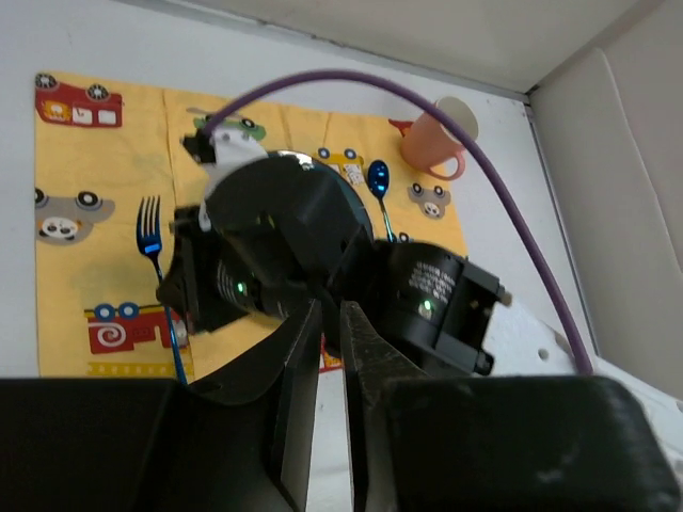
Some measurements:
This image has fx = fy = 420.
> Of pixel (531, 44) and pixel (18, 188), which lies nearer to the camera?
pixel (18, 188)
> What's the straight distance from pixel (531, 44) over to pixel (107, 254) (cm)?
79.1cm
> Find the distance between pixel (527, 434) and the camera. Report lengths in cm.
3.1cm
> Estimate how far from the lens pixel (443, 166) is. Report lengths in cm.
69.4cm
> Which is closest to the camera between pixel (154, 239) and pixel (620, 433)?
pixel (620, 433)
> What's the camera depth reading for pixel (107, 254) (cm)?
42.2cm
